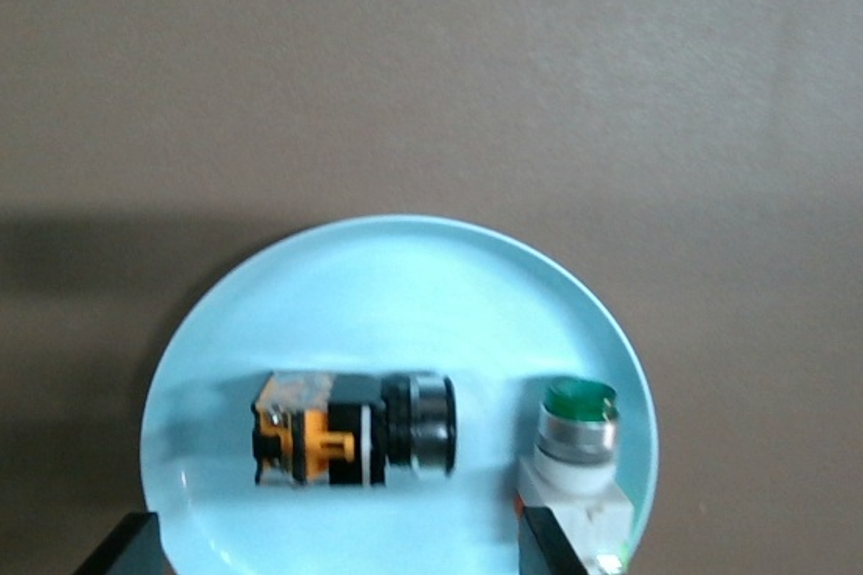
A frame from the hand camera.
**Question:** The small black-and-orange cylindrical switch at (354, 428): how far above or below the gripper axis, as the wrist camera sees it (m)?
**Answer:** up: 0.016 m

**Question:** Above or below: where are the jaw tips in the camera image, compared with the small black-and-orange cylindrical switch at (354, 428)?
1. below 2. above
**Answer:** 1

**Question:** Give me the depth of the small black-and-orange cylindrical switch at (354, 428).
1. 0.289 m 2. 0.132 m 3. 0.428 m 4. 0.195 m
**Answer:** 4

